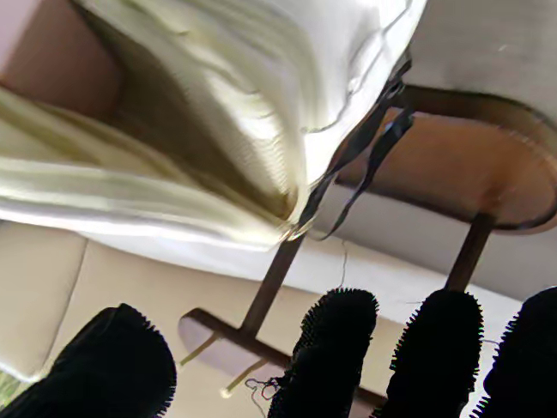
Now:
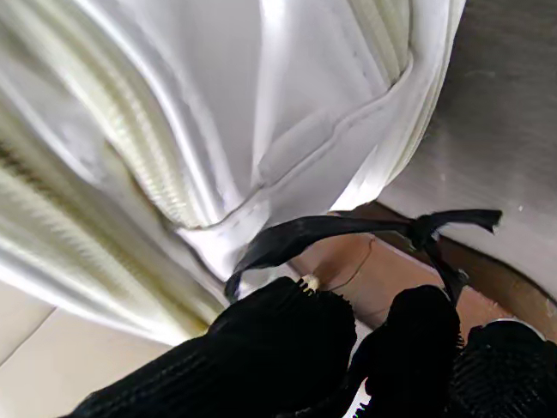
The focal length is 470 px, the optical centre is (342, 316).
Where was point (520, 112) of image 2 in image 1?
out of view
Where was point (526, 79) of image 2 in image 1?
out of view
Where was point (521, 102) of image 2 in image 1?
out of view
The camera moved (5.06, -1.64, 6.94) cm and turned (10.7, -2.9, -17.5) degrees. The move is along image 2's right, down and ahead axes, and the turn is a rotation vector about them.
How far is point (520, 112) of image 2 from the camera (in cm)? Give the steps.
In image 1: out of view, so can't triangulate
Depth by eye ≈ 11.4 cm
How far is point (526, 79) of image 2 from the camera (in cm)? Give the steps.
In image 1: out of view, so can't triangulate
Depth by eye ≈ 10.6 cm
